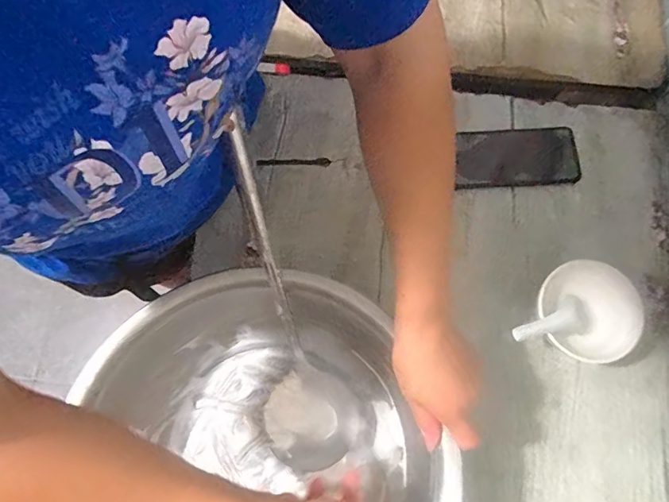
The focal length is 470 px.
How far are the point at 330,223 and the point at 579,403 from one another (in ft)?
1.173

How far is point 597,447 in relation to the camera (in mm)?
528

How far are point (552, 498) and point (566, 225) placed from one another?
1.045ft

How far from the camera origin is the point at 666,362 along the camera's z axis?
1.794ft

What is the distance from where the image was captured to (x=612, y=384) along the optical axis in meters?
0.548

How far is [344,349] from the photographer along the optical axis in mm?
537

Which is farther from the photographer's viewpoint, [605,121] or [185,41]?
[605,121]

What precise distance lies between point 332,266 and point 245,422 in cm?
20.6

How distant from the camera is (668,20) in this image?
0.654m

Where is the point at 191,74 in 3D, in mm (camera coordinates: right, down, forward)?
(-74, -91, 245)

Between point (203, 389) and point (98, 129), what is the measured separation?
0.379 meters

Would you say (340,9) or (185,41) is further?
(340,9)

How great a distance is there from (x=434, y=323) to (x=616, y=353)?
25.1 centimetres

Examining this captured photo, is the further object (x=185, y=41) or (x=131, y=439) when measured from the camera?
(x=131, y=439)

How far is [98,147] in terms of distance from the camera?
23.7 cm

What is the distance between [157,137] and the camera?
26.1cm

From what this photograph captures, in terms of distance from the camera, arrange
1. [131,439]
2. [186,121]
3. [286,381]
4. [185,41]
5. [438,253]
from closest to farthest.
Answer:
[185,41] → [186,121] → [131,439] → [438,253] → [286,381]

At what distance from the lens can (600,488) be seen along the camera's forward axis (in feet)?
1.696

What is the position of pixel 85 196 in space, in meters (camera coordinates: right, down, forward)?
(-0.132, -0.029, 0.252)

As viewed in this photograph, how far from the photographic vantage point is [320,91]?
639mm

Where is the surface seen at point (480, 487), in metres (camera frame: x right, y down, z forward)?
(0.161, 0.261, 0.523)

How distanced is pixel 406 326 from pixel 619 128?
0.441m

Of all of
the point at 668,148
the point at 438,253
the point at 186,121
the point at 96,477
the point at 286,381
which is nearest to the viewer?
the point at 186,121
